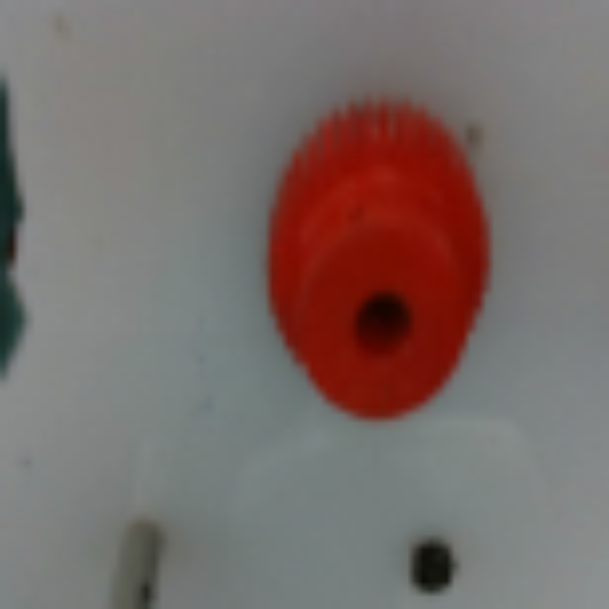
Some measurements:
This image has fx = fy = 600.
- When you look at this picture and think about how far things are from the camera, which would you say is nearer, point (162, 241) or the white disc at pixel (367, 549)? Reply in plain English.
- Weighing point (162, 241) against the white disc at pixel (367, 549) for camera distance, the nearer is point (162, 241).
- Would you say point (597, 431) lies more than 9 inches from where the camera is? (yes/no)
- Yes.
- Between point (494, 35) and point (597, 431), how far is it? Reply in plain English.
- Between point (597, 431) and point (494, 35), the distance is 8.5 inches.
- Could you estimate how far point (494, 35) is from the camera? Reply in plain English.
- From the lens, point (494, 35) is about 9.8 inches away.
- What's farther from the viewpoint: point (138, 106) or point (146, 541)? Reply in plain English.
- Comparing point (138, 106) with point (146, 541), the object at greater depth is point (146, 541).
